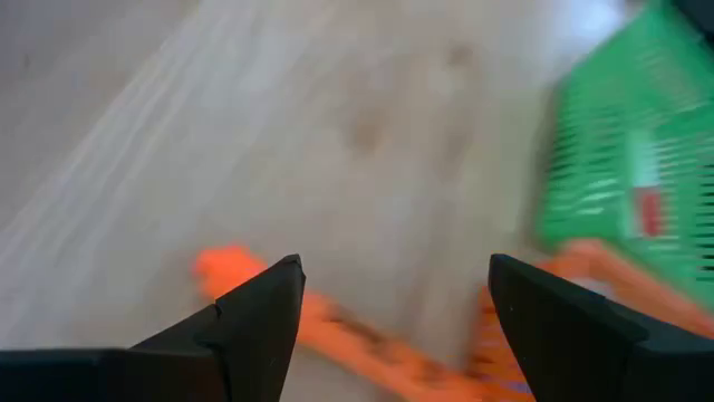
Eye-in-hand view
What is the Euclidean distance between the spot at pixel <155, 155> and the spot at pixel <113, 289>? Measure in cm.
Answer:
4.8
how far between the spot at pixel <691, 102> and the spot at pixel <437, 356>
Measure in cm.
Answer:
24.7
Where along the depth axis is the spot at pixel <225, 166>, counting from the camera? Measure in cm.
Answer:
14.0
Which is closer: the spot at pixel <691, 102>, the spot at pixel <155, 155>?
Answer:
spot at pixel <155, 155>
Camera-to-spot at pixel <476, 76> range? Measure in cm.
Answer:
21.2
